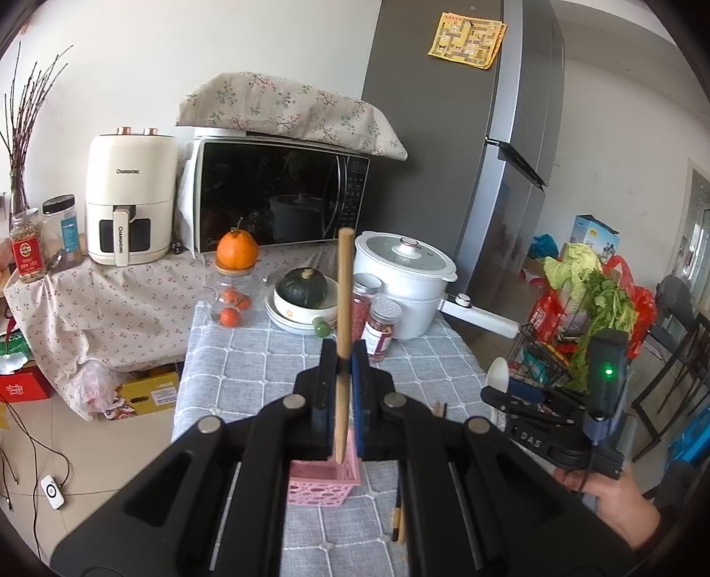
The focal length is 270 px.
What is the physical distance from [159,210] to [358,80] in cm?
88.0

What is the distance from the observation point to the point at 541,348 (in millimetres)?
495

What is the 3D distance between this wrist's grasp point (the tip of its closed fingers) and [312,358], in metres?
0.397

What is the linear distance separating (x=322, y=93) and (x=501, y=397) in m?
0.642

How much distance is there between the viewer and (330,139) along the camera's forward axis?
1.915 feet

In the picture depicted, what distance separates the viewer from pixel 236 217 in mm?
560

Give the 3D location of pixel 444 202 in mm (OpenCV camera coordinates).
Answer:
(301, -227, 747)

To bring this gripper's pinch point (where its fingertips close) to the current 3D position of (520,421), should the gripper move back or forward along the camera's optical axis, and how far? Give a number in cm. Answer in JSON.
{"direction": "forward", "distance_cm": 3.9}

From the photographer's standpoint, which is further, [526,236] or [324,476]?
[526,236]

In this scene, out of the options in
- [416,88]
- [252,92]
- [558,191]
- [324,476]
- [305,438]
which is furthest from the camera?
[558,191]

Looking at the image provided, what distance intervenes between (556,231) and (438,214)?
233.6 centimetres

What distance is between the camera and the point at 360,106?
23.20 inches

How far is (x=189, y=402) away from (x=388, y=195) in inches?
32.85

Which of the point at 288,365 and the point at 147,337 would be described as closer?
the point at 288,365

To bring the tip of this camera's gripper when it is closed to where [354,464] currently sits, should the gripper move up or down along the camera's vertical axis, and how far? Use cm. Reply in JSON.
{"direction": "down", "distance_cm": 15.7}

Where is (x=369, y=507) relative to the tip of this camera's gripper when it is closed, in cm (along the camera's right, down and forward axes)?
(3.5, 26.0, 12.8)

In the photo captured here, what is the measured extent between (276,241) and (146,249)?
322 millimetres

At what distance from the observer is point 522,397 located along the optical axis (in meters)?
0.233

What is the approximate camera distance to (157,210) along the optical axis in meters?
0.487

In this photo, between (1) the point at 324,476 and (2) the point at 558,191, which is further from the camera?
(2) the point at 558,191

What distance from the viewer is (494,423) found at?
24.1 centimetres

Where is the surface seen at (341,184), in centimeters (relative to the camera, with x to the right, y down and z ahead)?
(-0.3, -24.8, 68.6)

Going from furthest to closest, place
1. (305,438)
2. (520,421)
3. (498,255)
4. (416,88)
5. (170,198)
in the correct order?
(498,255)
(416,88)
(170,198)
(520,421)
(305,438)

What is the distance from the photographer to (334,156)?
2.085ft

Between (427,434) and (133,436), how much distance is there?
807 mm

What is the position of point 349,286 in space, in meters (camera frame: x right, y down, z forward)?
(0.002, 0.003, 0.116)

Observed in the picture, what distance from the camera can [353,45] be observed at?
0.781 metres
